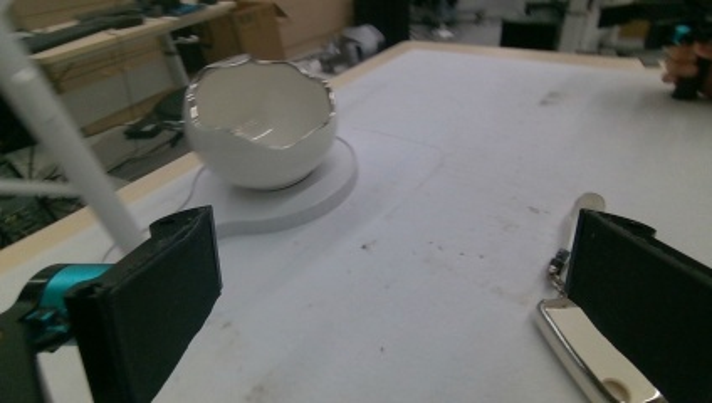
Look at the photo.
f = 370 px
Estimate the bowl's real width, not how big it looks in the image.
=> Around 0.127 meters
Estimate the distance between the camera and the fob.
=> Around 0.193 meters
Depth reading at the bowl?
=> Around 0.382 meters
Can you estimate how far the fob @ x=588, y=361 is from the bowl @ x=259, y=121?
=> Around 0.339 meters
